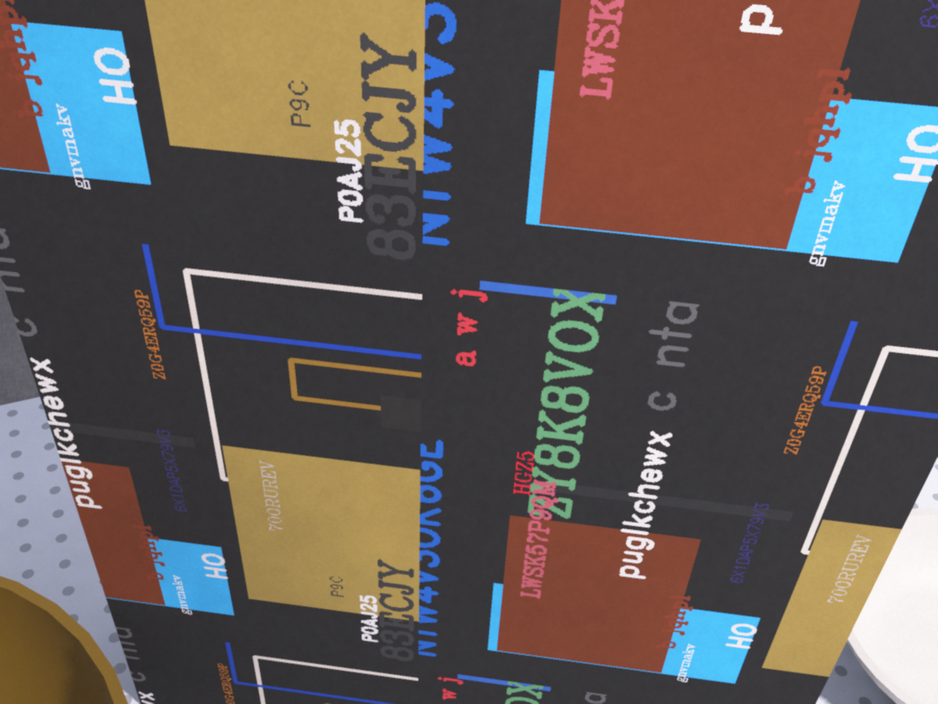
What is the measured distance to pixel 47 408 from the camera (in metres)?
0.224

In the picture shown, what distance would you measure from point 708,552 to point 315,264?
0.110 m

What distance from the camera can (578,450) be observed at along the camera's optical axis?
8.29 inches

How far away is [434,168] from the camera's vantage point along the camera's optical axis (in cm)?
17.2

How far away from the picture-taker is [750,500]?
0.701 ft

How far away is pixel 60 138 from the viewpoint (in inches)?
6.99

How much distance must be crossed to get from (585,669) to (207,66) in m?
0.178

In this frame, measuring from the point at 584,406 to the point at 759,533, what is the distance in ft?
0.173

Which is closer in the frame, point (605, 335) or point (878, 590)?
point (605, 335)

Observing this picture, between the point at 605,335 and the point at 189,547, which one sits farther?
the point at 189,547

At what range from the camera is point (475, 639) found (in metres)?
0.260

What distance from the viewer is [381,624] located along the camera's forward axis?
261mm

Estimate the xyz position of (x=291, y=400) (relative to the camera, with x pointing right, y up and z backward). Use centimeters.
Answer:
(-3.8, -1.0, -21.2)

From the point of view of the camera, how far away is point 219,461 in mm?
228

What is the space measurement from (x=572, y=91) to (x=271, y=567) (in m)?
0.148

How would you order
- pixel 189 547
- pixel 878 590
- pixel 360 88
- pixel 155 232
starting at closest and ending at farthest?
1. pixel 360 88
2. pixel 155 232
3. pixel 189 547
4. pixel 878 590

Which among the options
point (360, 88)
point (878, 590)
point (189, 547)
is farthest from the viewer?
point (878, 590)

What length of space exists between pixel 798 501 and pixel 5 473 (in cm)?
29.2

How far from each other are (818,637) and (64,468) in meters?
0.185

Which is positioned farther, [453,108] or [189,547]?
[189,547]

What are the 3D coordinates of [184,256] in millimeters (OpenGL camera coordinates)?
(-54, 18, -191)

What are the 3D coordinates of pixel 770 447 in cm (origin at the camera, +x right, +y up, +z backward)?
(6.1, -1.9, -20.3)

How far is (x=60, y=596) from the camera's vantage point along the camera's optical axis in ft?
1.095
